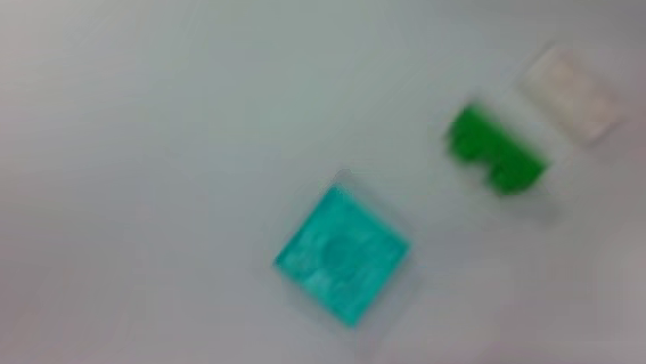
From this photo, how wide is the teal block at (341, 253)? [cm]
3.2
Report the point-to-point distance between the white block at (572, 95) and the teal block at (341, 253). [cm]
9.5
Please, the length of the white block at (572, 95)? [cm]
3.4
